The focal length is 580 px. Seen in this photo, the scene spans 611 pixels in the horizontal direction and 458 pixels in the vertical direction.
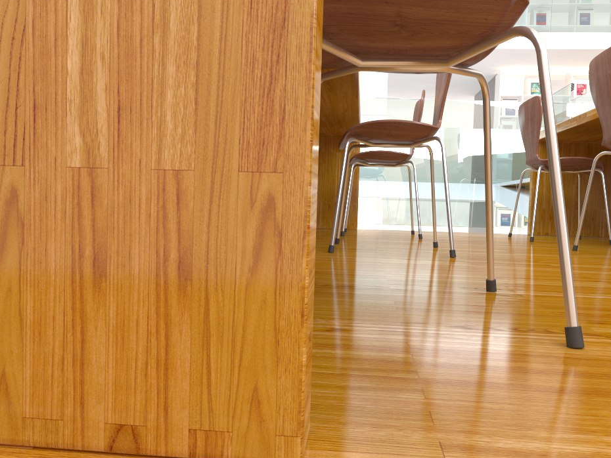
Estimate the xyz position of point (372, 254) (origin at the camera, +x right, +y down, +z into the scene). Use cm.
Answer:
(20, 8, 172)

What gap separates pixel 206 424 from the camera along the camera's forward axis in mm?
320

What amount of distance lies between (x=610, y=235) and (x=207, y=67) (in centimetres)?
282

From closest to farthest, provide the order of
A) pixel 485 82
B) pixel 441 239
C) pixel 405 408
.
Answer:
pixel 405 408
pixel 485 82
pixel 441 239

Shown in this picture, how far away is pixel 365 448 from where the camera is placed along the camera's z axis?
0.35 metres

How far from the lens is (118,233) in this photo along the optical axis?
321 mm

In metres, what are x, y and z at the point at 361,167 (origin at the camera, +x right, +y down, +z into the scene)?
(0.34, -0.37, 3.55)

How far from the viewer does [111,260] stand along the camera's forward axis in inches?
12.7

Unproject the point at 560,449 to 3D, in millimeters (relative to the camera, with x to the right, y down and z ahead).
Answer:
(155, 134, 354)

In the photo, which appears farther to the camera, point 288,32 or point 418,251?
point 418,251

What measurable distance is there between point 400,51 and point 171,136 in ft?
1.84

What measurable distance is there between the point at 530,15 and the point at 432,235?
620 centimetres

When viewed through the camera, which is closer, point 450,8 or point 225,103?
point 225,103

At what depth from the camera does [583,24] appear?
7.92 metres

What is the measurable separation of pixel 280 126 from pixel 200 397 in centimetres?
15

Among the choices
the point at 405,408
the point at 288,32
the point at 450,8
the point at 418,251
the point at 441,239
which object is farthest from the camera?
the point at 441,239

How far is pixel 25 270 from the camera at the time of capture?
12.9 inches

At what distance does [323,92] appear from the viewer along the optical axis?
7.03 ft

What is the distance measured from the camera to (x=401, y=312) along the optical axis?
797 millimetres

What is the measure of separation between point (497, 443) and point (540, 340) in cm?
32

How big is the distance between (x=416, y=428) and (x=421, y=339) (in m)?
0.26

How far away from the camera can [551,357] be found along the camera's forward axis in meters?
0.58

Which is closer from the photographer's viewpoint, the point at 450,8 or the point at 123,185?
the point at 123,185
